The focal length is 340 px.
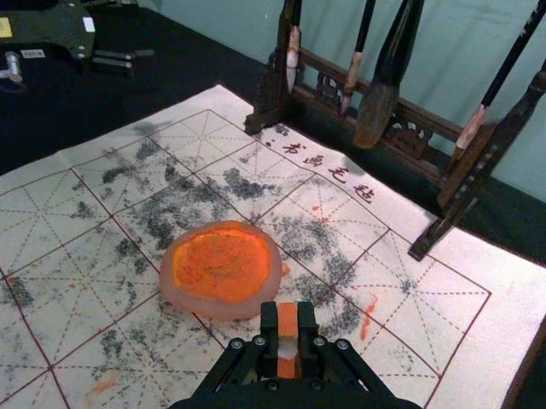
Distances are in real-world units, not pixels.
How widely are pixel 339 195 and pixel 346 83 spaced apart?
11.3cm

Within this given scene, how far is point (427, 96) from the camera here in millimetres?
412

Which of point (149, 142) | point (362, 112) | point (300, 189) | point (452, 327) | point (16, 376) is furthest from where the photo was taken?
point (149, 142)

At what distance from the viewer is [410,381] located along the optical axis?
0.238 m

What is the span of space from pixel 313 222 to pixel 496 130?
169 millimetres

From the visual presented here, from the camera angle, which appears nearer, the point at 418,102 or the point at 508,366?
the point at 508,366

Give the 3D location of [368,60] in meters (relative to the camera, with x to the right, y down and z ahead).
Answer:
(0.130, -0.192, 0.446)

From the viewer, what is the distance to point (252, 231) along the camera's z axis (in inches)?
12.22

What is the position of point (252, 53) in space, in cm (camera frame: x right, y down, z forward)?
(-3.3, -26.6, 58.7)

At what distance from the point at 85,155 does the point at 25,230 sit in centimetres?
11.7

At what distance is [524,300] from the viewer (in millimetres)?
283

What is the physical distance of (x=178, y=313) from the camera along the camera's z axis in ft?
0.891

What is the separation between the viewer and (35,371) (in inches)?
9.34

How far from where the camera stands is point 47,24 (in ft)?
1.045

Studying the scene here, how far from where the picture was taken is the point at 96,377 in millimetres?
236

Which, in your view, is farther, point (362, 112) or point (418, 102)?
point (418, 102)

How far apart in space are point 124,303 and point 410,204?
0.971 ft

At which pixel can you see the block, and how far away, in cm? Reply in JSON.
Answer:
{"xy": [287, 314], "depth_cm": 15.0}
